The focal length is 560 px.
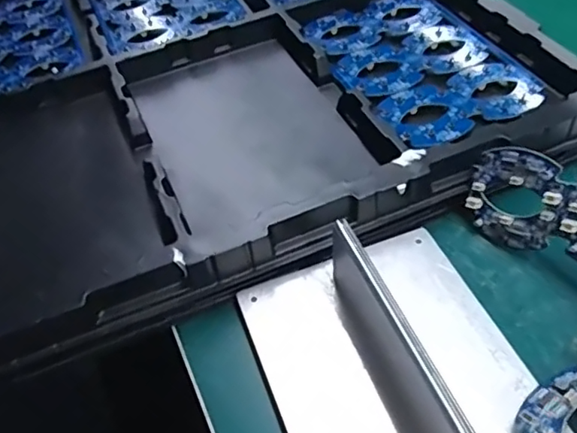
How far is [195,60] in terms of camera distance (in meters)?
0.53

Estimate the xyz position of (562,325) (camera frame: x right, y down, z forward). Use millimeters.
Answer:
(169, 68, 355)

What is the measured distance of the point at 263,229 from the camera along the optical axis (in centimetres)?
35.7

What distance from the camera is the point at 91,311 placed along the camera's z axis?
339mm

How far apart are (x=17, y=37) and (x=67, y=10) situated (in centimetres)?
6.1

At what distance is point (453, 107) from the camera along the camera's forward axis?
1.485 feet

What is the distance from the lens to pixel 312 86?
49.2 cm

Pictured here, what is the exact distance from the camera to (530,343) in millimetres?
348

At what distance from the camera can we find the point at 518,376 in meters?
0.32

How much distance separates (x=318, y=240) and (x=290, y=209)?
0.03 meters

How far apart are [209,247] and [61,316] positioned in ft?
0.32

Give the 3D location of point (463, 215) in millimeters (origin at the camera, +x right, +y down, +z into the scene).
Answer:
(130, 0, 426)

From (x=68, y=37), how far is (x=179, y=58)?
136mm

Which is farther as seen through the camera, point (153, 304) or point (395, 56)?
point (395, 56)

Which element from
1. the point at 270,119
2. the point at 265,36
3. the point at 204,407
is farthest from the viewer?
the point at 265,36

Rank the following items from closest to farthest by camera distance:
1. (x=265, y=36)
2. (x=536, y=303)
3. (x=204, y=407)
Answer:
(x=204, y=407), (x=536, y=303), (x=265, y=36)

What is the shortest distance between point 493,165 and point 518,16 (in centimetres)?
18.6

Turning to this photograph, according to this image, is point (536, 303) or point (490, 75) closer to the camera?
point (536, 303)

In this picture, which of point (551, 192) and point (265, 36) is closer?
point (551, 192)

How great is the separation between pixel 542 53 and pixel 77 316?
1.362 feet

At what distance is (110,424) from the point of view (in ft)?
2.09

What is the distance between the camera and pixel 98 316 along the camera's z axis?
34.3 cm

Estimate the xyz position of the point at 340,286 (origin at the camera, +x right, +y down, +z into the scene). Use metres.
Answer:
(0.033, 0.045, 0.362)
